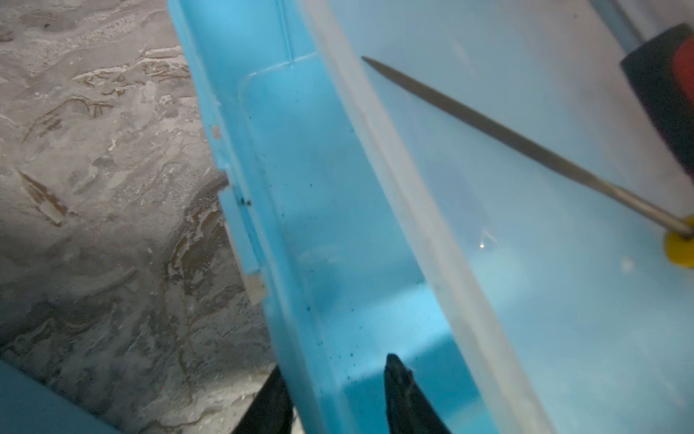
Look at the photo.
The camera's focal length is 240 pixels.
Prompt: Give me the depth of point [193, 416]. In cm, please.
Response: 14.3 cm

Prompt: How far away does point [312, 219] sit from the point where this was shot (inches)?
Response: 6.3 in

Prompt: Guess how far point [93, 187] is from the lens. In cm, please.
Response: 17.0 cm

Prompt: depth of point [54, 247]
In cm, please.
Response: 16.2 cm

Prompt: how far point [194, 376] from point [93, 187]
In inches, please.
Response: 5.5 in

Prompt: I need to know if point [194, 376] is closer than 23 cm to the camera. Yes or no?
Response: yes

